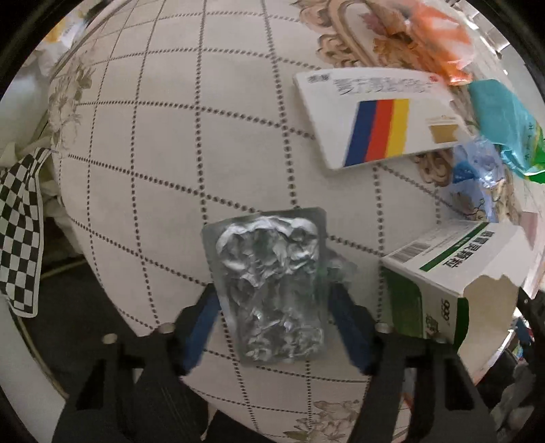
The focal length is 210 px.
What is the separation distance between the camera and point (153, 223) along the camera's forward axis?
0.175 m

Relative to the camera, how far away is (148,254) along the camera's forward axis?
17.8 cm

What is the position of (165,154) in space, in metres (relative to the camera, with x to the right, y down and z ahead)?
(-0.101, -0.070, 0.166)

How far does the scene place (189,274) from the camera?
181 mm

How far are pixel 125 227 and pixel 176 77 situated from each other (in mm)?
163

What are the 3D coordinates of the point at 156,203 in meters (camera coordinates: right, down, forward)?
(-0.111, -0.026, 0.173)

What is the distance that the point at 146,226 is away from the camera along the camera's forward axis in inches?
6.91

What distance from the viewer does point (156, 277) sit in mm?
181

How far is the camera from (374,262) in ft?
0.584

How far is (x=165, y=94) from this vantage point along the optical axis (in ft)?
0.517

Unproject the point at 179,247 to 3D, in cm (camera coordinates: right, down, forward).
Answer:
(-8.7, 1.5, 17.8)

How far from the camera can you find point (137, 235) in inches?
6.93

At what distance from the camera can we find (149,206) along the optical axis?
173mm
